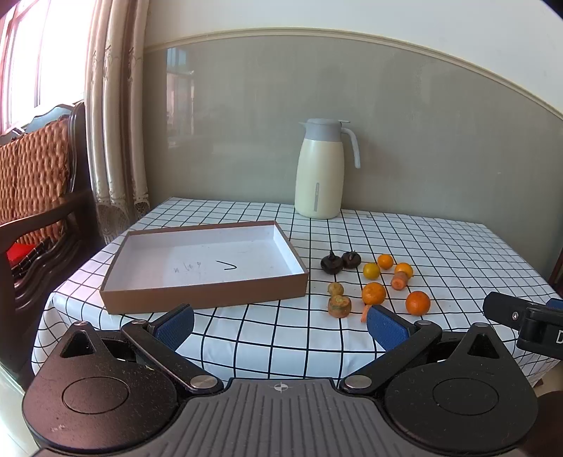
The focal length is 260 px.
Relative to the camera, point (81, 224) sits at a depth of 72 centimeters.
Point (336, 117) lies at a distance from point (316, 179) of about 22 centimeters.
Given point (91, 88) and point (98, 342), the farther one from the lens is point (91, 88).
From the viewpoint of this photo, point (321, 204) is 69 centimeters away.
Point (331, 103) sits 68 centimeters from the camera.
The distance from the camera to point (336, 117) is 69 centimeters.
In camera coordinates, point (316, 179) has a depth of 66 centimeters.
